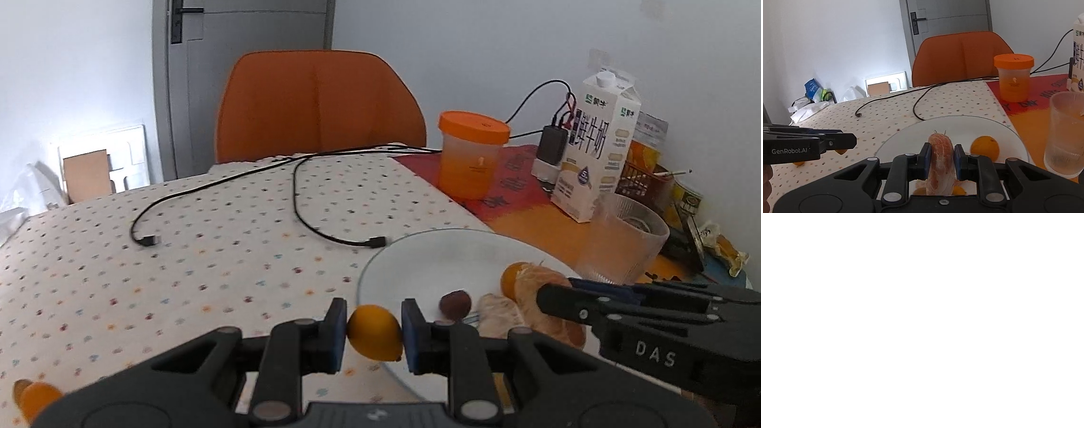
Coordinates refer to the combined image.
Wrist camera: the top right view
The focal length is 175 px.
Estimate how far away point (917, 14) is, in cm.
153.8
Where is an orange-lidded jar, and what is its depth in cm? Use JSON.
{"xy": [1014, 79], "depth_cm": 38.4}
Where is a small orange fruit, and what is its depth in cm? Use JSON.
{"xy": [984, 147], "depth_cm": 21.8}
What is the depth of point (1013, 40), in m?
1.25
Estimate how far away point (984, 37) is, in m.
0.77
